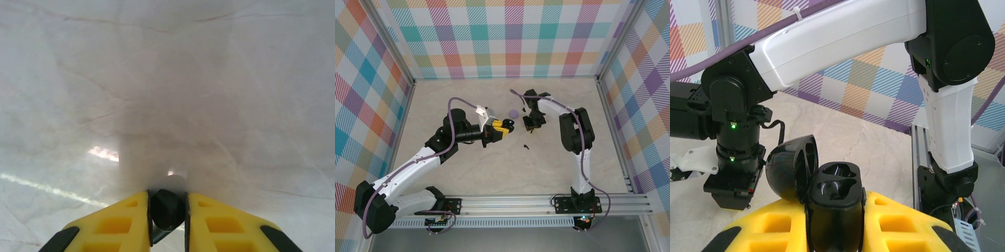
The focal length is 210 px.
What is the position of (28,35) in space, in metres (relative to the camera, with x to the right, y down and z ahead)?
(-0.047, -0.031, 0.070)

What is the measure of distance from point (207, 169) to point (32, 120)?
7.4 cm

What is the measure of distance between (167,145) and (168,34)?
41 millimetres

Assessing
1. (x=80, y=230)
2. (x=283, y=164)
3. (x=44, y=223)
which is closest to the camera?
(x=80, y=230)

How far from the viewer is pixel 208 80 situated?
0.071 meters

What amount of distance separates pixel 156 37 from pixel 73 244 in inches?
2.58

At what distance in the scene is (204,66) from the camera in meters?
0.069

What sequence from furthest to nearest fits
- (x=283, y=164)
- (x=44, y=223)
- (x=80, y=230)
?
(x=44, y=223) > (x=283, y=164) > (x=80, y=230)

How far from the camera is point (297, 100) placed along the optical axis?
0.072 meters

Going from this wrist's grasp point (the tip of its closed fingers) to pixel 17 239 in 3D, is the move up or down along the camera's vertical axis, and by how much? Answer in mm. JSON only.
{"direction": "down", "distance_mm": 27}

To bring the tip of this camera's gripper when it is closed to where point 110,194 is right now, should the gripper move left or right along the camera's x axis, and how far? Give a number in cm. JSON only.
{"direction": "left", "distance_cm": 2.7}

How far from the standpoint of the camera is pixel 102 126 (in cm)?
8.1

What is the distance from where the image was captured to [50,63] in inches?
2.87

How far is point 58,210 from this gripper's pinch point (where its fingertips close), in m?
0.056

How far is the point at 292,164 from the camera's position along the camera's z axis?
3.22 inches

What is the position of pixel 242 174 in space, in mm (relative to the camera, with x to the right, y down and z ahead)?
(32, 20, 85)

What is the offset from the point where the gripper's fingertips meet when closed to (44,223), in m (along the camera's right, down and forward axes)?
(-0.065, 0.016, 0.014)

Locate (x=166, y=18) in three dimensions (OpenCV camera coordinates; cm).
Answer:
(0.1, -3.4, 6.5)

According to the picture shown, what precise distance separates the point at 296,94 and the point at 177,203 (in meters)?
0.062

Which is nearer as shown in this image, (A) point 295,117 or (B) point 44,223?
(A) point 295,117

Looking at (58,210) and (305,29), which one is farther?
(58,210)

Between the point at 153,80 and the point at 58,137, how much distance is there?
4.7cm

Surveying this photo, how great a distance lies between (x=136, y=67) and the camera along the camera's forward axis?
0.071 m

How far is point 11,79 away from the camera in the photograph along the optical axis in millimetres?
77

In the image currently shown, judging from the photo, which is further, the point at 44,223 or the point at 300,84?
the point at 44,223

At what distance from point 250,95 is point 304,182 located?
46 millimetres

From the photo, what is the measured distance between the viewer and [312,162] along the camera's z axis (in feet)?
0.264
